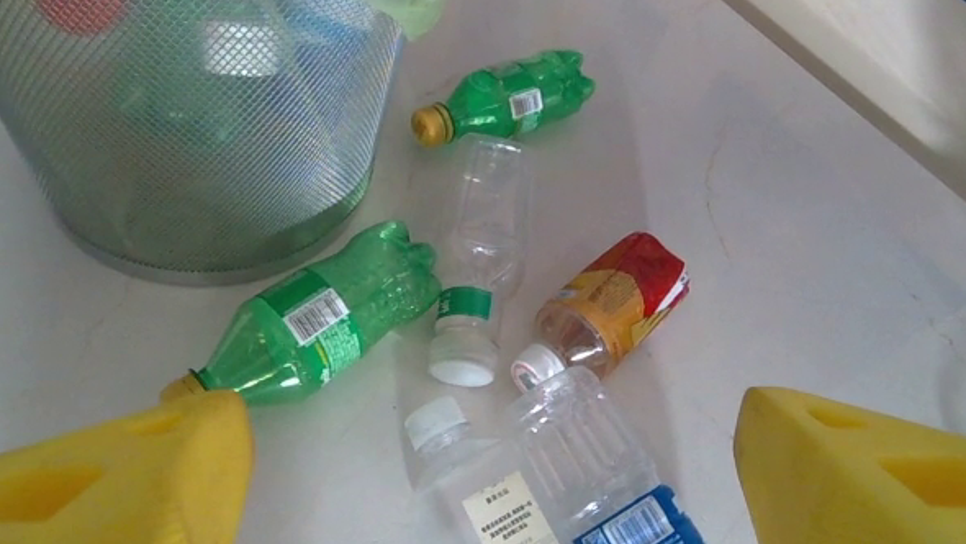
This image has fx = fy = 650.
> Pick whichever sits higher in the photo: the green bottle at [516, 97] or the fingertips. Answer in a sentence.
The green bottle at [516, 97] is higher in the photo.
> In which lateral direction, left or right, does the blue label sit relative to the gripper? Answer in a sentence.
Horizontally, the blue label is offset from the gripper to the right.
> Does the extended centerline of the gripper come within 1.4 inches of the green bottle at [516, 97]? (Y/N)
N.
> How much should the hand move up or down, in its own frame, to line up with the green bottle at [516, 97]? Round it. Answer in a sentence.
The up/down offset of the green bottle at [516, 97] from the tool axis, in the tool frame, is 3 inches down.
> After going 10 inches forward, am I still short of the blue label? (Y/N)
N.
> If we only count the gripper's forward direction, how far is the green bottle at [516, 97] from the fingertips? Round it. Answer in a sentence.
For the fingertips to be even with the green bottle at [516, 97], the arm must advance 16 inches.
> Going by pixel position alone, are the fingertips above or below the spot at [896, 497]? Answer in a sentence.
In the shot, the fingertips are above the spot at [896, 497].
